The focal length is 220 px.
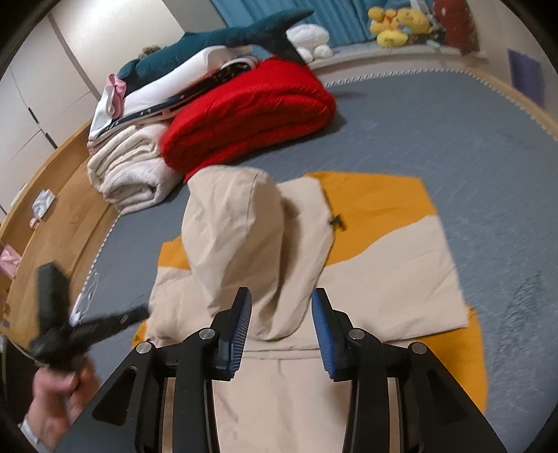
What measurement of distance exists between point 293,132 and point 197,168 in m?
0.349

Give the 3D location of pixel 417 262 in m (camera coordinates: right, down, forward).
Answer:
(0.178, 0.036, 0.237)

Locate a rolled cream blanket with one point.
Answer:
[129, 171]

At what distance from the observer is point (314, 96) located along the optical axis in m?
0.461

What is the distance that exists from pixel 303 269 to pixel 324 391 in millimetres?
171

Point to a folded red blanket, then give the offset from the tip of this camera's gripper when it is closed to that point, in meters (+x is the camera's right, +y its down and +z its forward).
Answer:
[251,115], offset (-0.075, -0.352, 0.371)

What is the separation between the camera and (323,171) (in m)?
0.450

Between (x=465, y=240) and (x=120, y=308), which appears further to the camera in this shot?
(x=120, y=308)

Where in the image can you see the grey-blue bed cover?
(471, 139)

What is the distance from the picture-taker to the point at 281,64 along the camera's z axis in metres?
0.506

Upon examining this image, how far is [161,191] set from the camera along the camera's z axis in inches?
27.95

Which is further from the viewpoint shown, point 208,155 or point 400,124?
point 208,155

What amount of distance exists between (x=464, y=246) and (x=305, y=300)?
245 millimetres

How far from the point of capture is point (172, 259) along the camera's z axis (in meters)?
0.435

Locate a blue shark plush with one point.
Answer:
(216, 42)

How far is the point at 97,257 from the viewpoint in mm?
837

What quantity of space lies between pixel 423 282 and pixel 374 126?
17.70 inches

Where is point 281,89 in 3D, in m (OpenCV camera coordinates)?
(0.003, -0.361, 0.444)

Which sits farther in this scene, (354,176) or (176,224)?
(176,224)

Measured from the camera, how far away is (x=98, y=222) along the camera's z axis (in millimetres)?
856

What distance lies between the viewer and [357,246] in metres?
0.295
